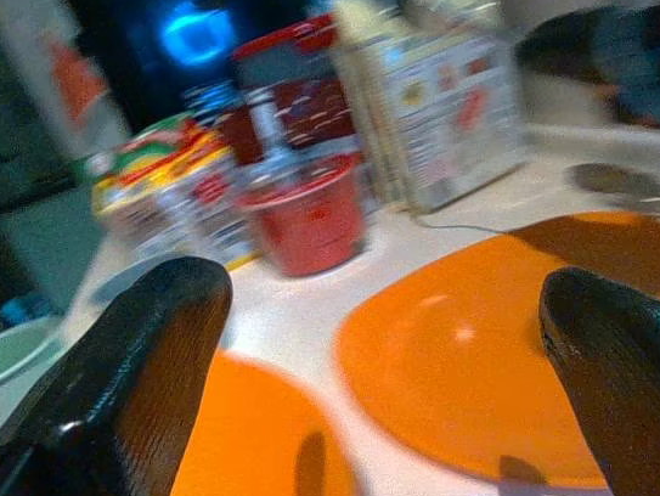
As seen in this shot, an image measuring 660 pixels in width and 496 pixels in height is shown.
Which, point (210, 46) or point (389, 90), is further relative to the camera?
point (210, 46)

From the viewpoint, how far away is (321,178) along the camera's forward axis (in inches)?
17.58

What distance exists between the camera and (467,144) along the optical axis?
0.483 m

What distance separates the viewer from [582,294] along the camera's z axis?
86mm

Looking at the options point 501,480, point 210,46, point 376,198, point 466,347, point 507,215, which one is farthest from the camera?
point 210,46

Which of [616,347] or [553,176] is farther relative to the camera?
[553,176]

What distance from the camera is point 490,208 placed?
462 millimetres

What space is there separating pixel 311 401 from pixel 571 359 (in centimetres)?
14.0

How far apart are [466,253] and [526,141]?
0.236m

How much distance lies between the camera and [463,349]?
28.9 cm

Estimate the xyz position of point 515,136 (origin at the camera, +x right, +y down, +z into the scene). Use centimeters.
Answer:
(19.1, -11.5, 50.0)

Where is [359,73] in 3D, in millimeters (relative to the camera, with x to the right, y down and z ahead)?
(28, -167, 469)

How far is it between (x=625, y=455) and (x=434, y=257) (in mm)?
348

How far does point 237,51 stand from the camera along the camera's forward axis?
23.02 inches

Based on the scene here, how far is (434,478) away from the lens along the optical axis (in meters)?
0.217

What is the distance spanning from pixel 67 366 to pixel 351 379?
0.235 metres

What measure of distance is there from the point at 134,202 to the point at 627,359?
1.597 feet

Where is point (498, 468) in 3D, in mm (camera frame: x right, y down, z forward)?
(71, 93, 206)

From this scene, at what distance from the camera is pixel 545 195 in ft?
1.471

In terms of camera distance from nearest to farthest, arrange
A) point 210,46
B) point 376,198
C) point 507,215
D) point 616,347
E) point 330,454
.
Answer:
point 616,347 < point 330,454 < point 507,215 < point 376,198 < point 210,46

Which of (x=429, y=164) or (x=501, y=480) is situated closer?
(x=501, y=480)

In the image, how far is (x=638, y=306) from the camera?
0.074 metres

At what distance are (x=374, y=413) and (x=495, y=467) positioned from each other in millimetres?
69
